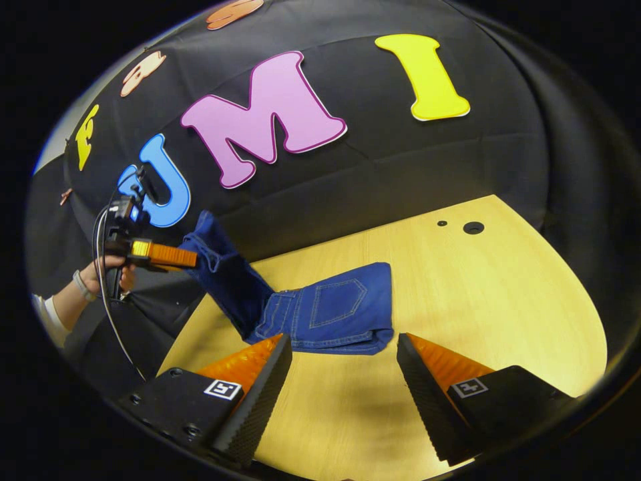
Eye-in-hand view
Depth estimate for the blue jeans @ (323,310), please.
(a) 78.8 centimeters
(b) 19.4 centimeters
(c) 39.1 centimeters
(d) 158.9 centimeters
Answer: c
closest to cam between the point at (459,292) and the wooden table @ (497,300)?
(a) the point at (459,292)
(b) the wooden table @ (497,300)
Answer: b
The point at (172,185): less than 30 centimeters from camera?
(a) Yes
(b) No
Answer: b
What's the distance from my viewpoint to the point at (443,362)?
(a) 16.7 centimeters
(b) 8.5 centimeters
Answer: b
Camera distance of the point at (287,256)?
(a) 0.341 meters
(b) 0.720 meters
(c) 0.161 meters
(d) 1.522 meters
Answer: b
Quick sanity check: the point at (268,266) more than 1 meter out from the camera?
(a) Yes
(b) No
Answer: b
